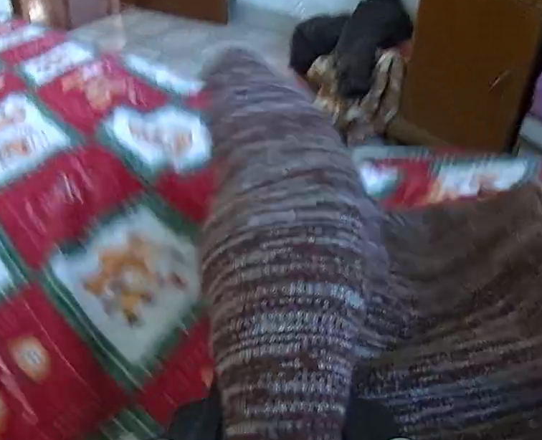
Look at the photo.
Input: Could you estimate how far pixel x=359, y=137 is from the camera?
1: 611.7 cm
2: 64.3 cm
3: 288.6 cm
4: 136.2 cm
Output: 4
Input: Is it the brown knit garment at pixel x=293, y=284 or the wooden cabinet at pixel x=508, y=40 that's farther from the camera?
1: the brown knit garment
2: the wooden cabinet
Output: 2
Input: Next: depth of pixel x=327, y=84 minus depth of pixel x=41, y=56.
1: 44.6 cm
2: 88.2 cm
Output: 2
Input: What is the depth value of pixel x=227, y=402?
1: 7.6 cm
2: 4.9 cm
Output: 1
